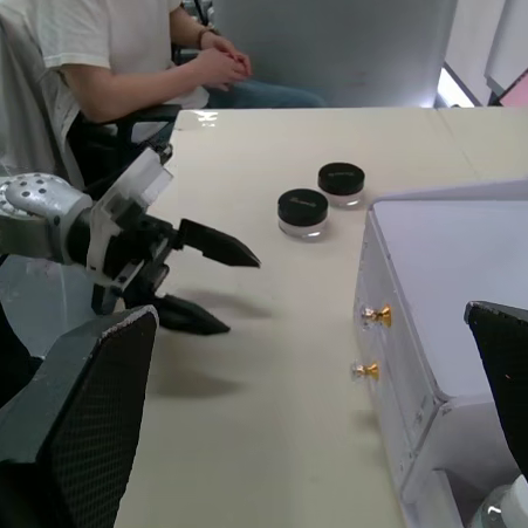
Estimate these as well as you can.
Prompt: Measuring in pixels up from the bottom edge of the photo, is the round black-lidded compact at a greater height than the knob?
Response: Yes.

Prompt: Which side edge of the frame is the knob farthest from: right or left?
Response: Left.

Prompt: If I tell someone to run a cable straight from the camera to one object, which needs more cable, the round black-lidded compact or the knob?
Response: The round black-lidded compact.

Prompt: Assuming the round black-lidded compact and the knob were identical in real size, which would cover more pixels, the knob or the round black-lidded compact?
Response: The knob.

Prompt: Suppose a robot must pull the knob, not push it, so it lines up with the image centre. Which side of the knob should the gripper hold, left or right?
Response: Left.

